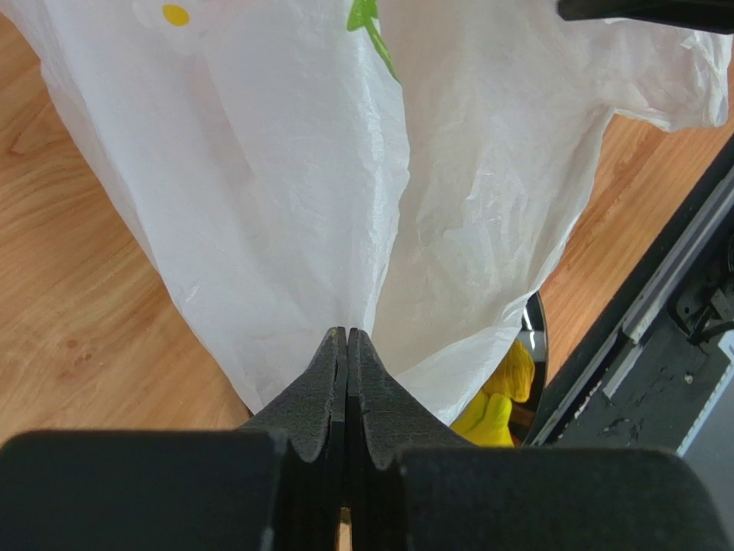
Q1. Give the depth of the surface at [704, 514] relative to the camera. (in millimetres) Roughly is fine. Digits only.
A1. 32

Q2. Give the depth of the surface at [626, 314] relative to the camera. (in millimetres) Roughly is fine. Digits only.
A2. 449

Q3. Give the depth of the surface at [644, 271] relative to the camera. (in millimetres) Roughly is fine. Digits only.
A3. 454

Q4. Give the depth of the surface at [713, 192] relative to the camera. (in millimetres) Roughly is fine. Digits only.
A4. 490

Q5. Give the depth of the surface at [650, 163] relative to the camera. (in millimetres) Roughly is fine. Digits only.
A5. 453

